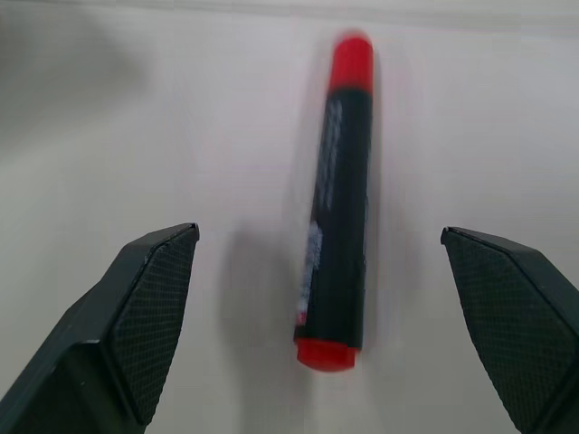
<question>Is it the case that the spot at 564,320 lies farther from the camera than the marker located at 336,190? (yes/no)</question>
<answer>no</answer>
<question>I'm trying to figure out if the spot at 281,344 or the spot at 511,358 is closer to the camera. Which?</question>
<answer>the spot at 511,358</answer>
<question>What is the depth value of the spot at 401,84, in centimetres?</question>
<answer>13.8 cm</answer>
<question>Which is nearer in depth, the spot at 360,221 or the spot at 100,303?</question>
<answer>the spot at 100,303</answer>
<question>Estimate depth: the spot at 266,289. In centimetres, please.</question>
<answer>11.1 cm</answer>
<question>Next, the distance between the marker located at 336,190 and the spot at 401,84. In centimetres, please.</question>
<answer>6.2 cm</answer>
